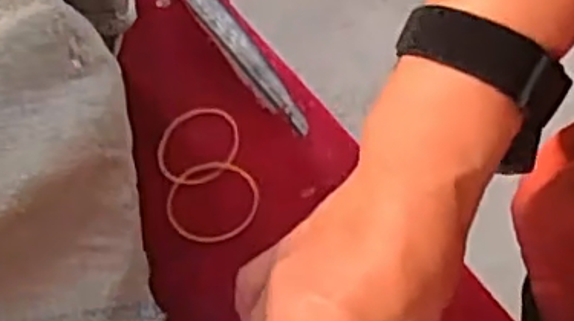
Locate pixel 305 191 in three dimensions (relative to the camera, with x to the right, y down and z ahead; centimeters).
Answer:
(1.0, 1.8, 48.6)

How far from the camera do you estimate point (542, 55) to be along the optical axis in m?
0.331

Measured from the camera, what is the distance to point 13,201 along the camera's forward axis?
33.2 centimetres

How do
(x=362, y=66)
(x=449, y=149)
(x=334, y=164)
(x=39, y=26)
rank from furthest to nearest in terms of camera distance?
(x=362, y=66), (x=334, y=164), (x=39, y=26), (x=449, y=149)

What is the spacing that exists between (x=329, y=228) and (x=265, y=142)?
15.4cm

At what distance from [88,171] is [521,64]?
18.5 centimetres

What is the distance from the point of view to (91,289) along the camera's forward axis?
0.378 metres

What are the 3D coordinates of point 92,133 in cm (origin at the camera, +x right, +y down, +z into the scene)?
(-8.5, -1.2, 37.2)

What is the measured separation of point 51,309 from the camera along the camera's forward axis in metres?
0.358

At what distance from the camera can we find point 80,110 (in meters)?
0.374

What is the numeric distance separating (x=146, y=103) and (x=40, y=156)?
157 mm

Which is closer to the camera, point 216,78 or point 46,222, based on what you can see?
point 46,222

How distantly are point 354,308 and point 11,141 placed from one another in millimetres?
154

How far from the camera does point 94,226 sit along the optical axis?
0.385 m

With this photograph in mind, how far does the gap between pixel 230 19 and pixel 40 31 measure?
0.183 m

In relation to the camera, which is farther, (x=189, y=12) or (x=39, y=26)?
(x=189, y=12)

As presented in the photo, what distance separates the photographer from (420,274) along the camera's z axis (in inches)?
13.32

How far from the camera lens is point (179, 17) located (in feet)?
1.765

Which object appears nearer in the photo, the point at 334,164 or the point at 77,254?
the point at 77,254

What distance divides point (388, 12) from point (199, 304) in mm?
969

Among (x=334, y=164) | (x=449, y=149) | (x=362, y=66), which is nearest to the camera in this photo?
(x=449, y=149)

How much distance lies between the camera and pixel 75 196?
0.370 m

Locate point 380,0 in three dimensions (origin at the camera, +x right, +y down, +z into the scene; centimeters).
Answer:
(14.7, -25.2, 137.0)
